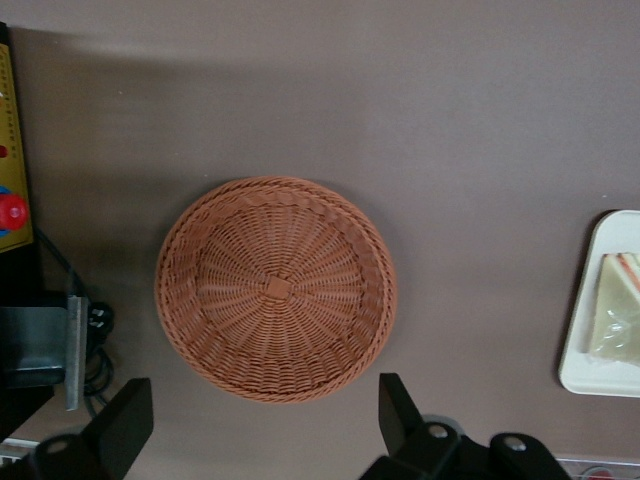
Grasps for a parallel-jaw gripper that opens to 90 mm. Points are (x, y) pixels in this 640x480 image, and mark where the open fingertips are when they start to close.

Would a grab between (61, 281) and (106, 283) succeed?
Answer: No

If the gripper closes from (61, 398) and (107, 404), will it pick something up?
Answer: No

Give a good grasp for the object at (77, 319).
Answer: [[63, 339], [110, 348]]

